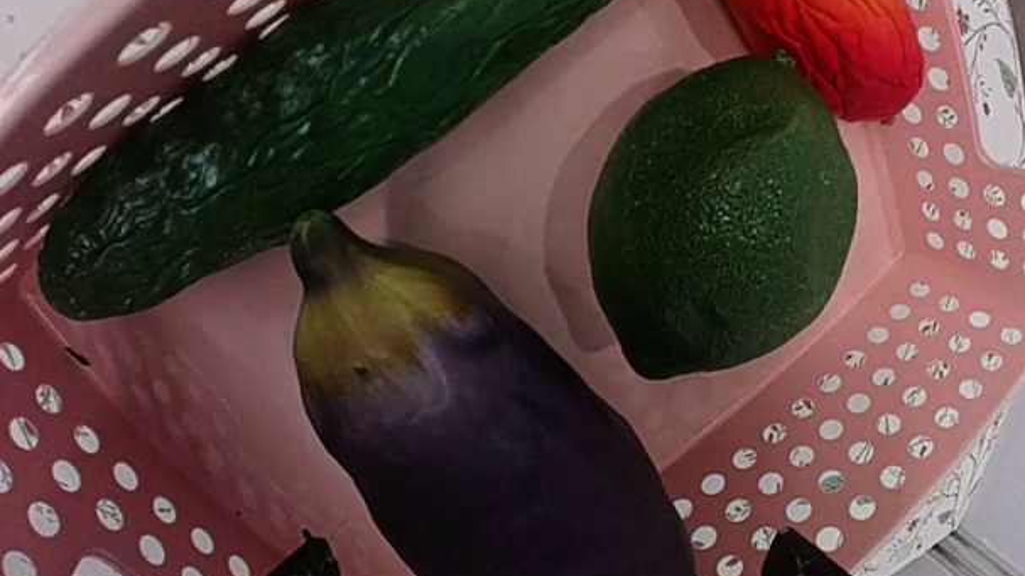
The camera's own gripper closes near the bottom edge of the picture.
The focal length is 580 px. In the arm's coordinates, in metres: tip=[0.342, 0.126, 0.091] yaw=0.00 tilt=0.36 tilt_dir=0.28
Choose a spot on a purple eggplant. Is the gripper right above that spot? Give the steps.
Purple eggplant: at (519, 497)
Where the gripper would land: (518, 506)
Gap right in the picture ≈ 0.000 m
Gap up in the picture ≈ 0.001 m
Picture right, in the arm's axes = (cos(yaw), sin(yaw)) = (cos(0.00), sin(0.00)) = (1.000, 0.000)
Picture up, in the arm's axes = (-sin(yaw), cos(yaw)) = (0.000, 1.000)
Move = gap right × picture right + gap up × picture up = 0.000 × (1.000, 0.000) + 0.001 × (0.000, 1.000) = (0.000, 0.001) m
Target = tip + move = (0.342, 0.126) + (0.000, 0.001) = (0.342, 0.127) m
Distance to move = √(0.000² + 0.001²) = 0.001 m
Lined up (within 0.02 m)? 0.001 < 0.02, so yes
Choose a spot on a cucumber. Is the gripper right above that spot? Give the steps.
Cucumber: at (389, 61)
Where the gripper would land: (518, 506)
Gap right in the picture ≈ -0.014 m
Gap up in the picture ≈ 0.085 m
Picture right, in the arm's axes = (cos(yaw), sin(yaw)) = (cos(0.00), sin(0.00)) = (1.000, 0.000)
Picture up, in the arm's axes = (-sin(yaw), cos(yaw)) = (0.000, 1.000)
Move = gap right × picture right + gap up × picture up = -0.014 × (1.000, 0.000) + 0.085 × (0.000, 1.000) = (-0.014, 0.085) m
Target = tip + move = (0.342, 0.126) + (-0.014, 0.085) = (0.328, 0.211) m
Distance to move = √((-0.014)² + 0.085²) = 0.086 m
Lined up (within 0.02 m)? 0.086 ≥ 0.02, so no
